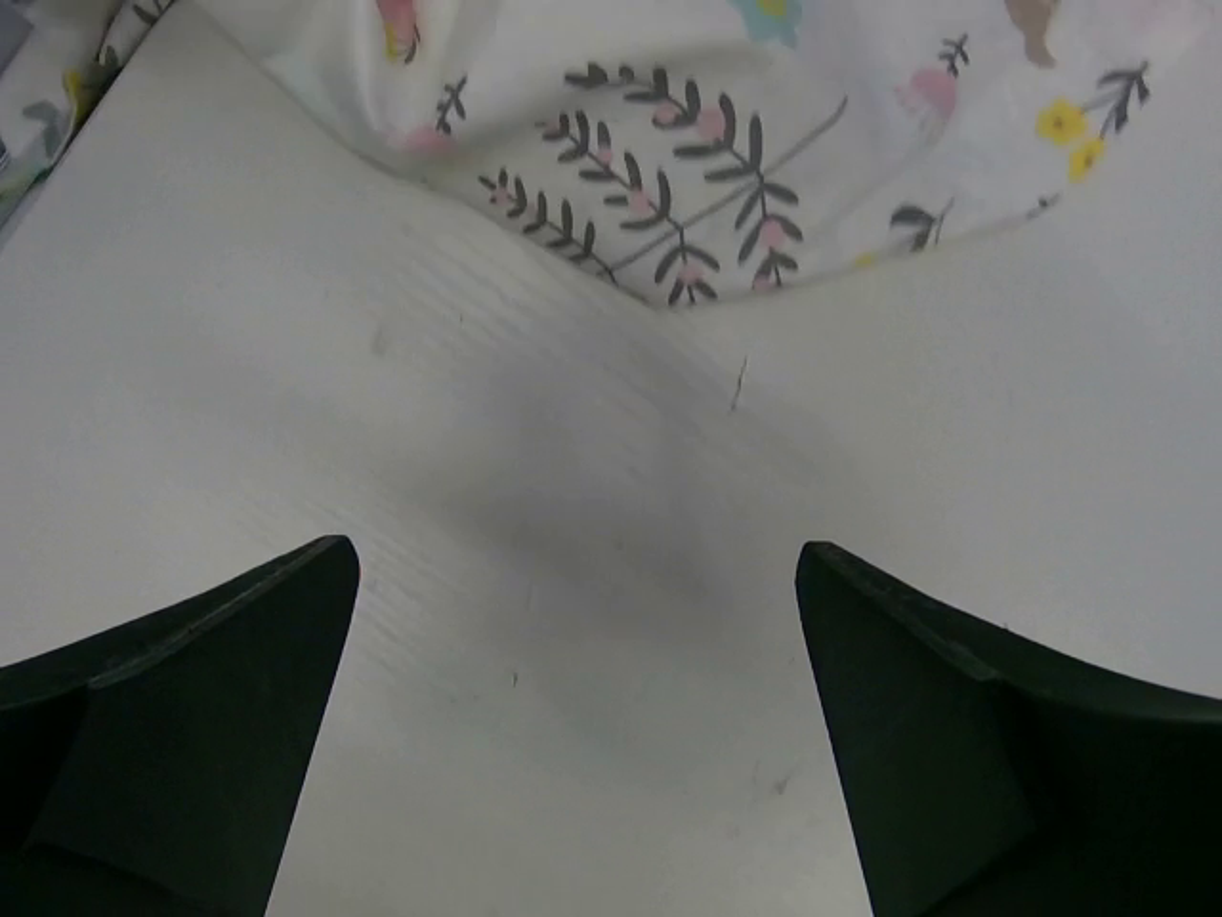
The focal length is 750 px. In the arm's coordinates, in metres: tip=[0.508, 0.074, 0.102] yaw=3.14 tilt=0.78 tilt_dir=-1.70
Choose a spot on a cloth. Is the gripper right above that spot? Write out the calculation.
Cloth: pixel (701, 151)
Where the gripper would land: (556, 498)
Error right in the image ≈ 0.043 m
Error up in the image ≈ 0.102 m
Image right, in the arm's axes = (cos(yaw), sin(yaw)) = (cos(3.14), sin(3.14)) = (-1.000, 0.002)
Image up, in the arm's axes = (-sin(yaw), cos(yaw)) = (-0.002, -1.000)
Move = error right · image right + error up · image up = 0.043 · (-1.000, 0.002) + 0.102 · (-0.002, -1.000) = (-0.043, -0.102) m
New position = tip + move = (0.508, 0.074) + (-0.043, -0.102) = (0.465, -0.028) m
Length of the move = √((-0.043)² + (-0.102)²) = 0.111 m
Lined up (within 0.02 m)? 0.111 ≥ 0.02, so no
